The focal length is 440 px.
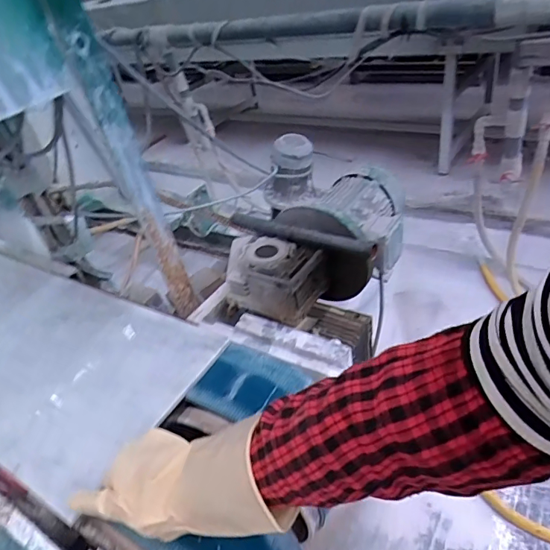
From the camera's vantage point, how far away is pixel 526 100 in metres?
1.550

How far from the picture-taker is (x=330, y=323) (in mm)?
783

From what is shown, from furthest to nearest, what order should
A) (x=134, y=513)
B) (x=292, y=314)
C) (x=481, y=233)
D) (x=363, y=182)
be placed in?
(x=481, y=233)
(x=363, y=182)
(x=292, y=314)
(x=134, y=513)

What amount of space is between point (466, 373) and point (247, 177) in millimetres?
2593

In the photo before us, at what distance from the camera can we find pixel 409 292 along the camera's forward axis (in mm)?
1987

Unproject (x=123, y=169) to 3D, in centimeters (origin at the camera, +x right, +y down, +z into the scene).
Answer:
(-23.2, -16.1, 66.8)

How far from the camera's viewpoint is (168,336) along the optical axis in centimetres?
71.0

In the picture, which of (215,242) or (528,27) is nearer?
(528,27)

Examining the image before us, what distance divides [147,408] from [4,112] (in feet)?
1.332

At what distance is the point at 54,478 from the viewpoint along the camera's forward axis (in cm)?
52.9

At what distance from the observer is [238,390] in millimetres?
612

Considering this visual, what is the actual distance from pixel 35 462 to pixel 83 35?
53.5 cm

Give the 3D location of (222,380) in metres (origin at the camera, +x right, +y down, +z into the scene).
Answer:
(-0.076, 0.152, 0.631)

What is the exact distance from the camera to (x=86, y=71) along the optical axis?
1.836ft

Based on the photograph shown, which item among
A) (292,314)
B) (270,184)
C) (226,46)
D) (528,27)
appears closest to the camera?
(292,314)

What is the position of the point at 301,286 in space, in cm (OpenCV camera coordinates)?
(4.3, 1.9, 70.8)

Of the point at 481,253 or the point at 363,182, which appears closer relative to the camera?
the point at 363,182

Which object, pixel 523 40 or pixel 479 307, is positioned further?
pixel 479 307

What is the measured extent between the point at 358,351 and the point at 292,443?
1.493 ft

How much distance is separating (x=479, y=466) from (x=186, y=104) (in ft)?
7.734

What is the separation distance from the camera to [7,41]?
48.4 cm

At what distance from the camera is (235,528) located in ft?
1.217

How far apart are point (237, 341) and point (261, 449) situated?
40.4 cm
